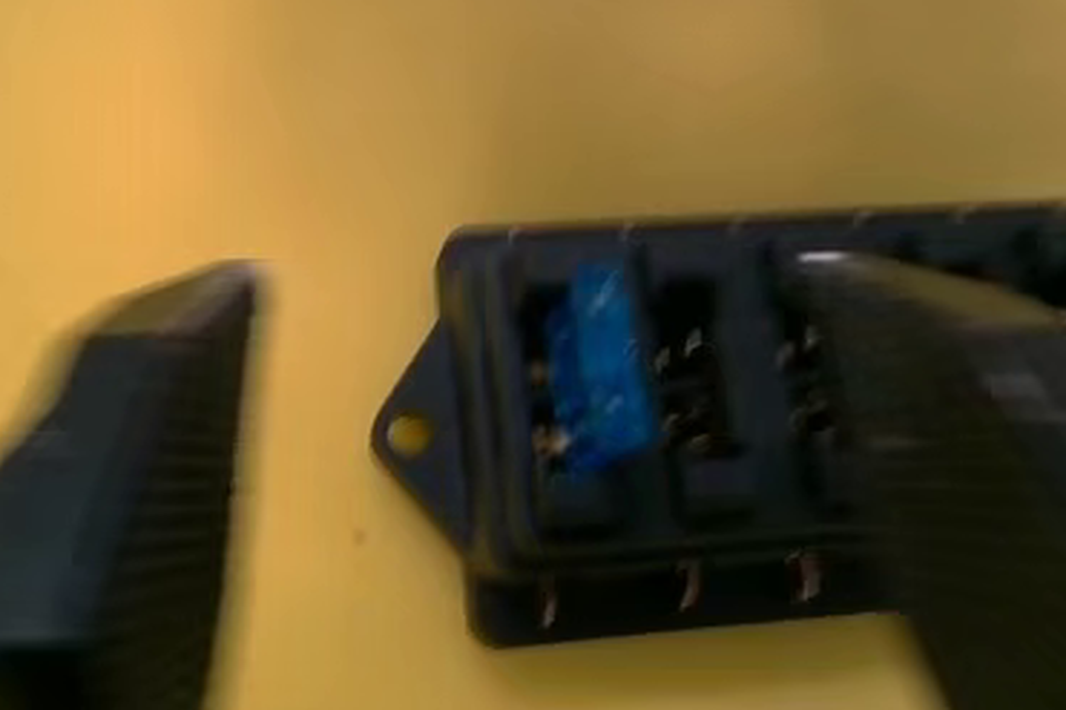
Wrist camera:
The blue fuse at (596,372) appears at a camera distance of 12.2 cm.
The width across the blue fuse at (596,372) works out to 1.1 cm.
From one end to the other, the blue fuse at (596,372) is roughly 2.1 cm.
